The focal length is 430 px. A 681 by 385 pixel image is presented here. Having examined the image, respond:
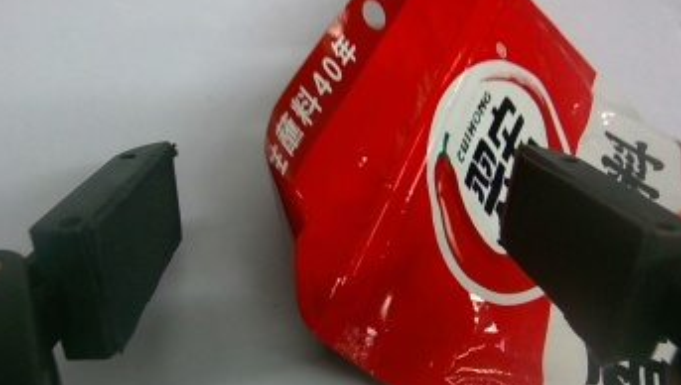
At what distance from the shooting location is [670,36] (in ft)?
0.813

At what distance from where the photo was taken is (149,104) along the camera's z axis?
0.118 meters

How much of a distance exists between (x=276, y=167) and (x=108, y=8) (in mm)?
85

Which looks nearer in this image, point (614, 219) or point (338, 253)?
point (614, 219)

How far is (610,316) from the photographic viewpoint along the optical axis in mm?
77

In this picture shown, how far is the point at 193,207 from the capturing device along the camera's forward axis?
11.0cm

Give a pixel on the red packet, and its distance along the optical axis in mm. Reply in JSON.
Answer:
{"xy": [370, 241], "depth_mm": 105}

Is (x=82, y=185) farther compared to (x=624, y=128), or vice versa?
(x=624, y=128)

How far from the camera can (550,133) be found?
16.1 cm

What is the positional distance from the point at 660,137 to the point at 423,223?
0.132m

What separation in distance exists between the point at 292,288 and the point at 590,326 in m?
0.066

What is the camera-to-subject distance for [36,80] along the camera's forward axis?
109mm

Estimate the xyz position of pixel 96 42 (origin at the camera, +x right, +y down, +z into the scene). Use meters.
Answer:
(-0.071, -0.043, 0.119)

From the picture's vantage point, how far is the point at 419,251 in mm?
115

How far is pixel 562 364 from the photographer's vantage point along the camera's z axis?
0.122 meters

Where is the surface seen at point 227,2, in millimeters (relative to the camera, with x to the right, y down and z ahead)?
(-39, -64, 143)

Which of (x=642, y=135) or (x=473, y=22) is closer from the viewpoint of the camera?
(x=473, y=22)

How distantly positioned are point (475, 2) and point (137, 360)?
15.0 cm
